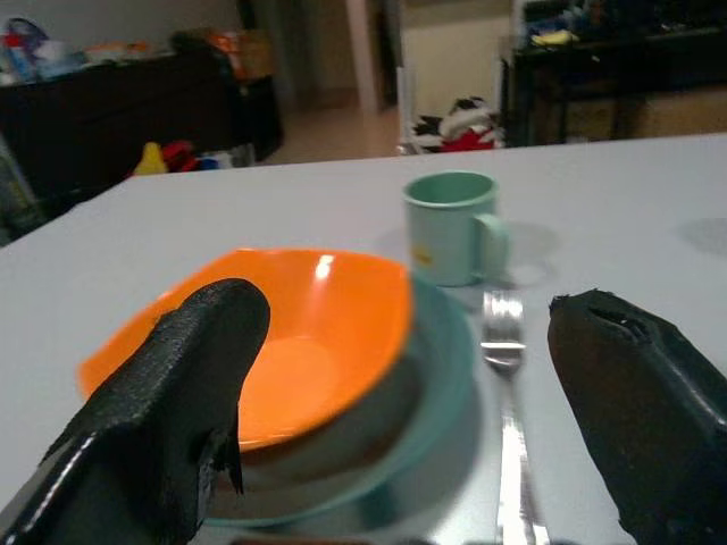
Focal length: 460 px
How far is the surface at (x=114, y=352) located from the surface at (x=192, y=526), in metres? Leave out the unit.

0.256

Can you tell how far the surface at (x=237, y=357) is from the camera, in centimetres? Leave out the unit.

8.5

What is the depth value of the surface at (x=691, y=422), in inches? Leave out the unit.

2.4

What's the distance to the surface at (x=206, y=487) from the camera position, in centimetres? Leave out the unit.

7.2

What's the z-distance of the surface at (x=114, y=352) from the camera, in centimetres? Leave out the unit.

28.8

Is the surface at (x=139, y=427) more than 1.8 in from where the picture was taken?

Yes

